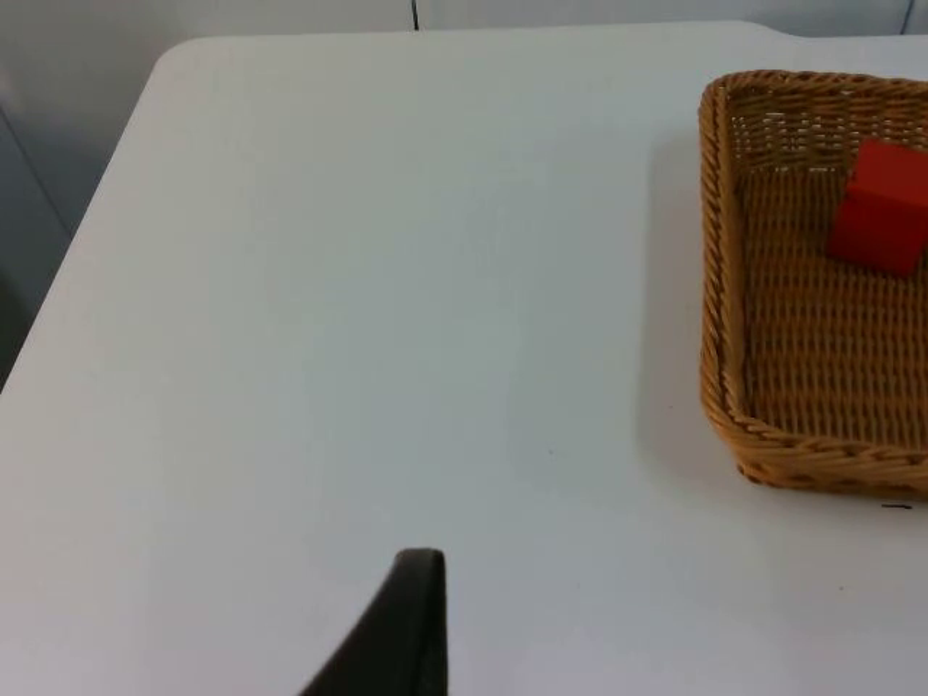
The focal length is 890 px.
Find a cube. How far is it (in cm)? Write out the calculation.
Location: (880, 208)
Edges: (870, 269), (903, 147)
Span in pixels = sqrt((903 - 870)^2 + (269 - 147)^2) = 126 px
True span: about 6.9 cm
Depth = focal length * true span / span in pixels = 890 * 6.9 / 126 = 48.7 cm
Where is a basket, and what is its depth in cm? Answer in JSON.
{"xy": [717, 290], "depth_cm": 44.6}
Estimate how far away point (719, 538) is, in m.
0.431
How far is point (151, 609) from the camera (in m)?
0.424
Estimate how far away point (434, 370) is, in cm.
50.8
